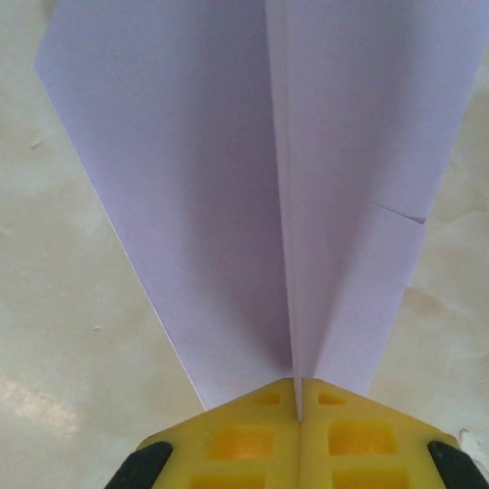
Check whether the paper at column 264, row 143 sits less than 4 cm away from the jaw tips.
no
